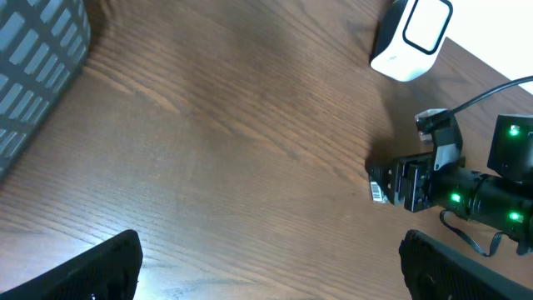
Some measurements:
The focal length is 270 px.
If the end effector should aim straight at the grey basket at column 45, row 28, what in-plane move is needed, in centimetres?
left: 16.6, up: 6.6

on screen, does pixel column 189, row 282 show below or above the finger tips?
below

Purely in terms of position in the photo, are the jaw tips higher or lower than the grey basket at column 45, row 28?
lower

